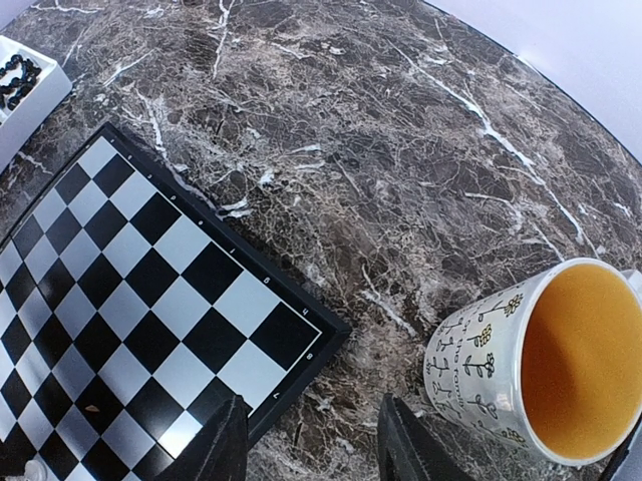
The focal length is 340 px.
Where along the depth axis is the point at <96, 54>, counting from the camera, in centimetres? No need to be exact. The camera is 33 centimetres from the point at <96, 54>.
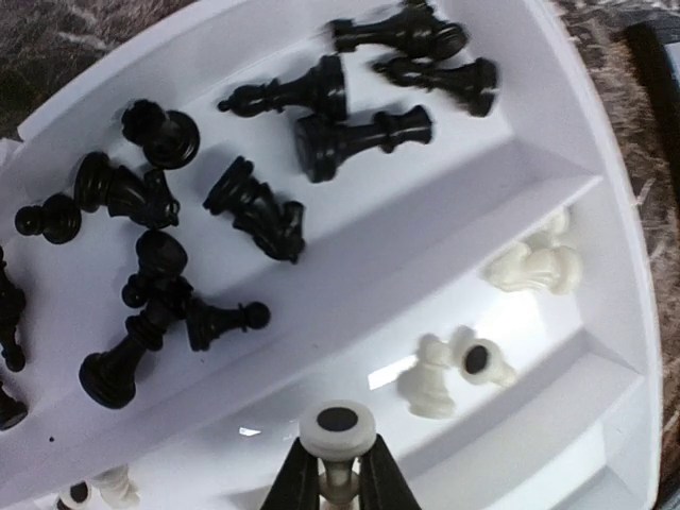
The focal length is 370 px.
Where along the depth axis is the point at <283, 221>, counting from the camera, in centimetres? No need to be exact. The camera is 10 centimetres from the point at <283, 221>.
